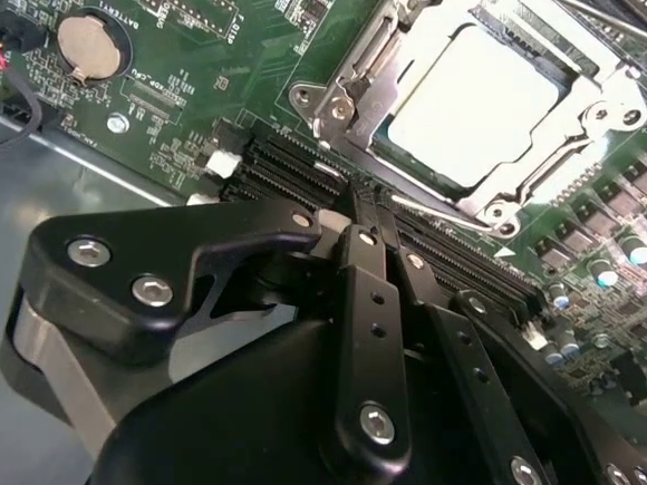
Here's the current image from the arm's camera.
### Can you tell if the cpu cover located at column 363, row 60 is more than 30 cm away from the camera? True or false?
False

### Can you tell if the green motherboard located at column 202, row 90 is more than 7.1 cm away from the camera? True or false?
True

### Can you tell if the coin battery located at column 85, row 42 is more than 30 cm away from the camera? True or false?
False

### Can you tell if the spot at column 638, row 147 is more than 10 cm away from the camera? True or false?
True

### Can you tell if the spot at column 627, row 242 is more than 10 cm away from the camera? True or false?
True

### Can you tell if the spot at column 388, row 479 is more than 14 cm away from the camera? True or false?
False

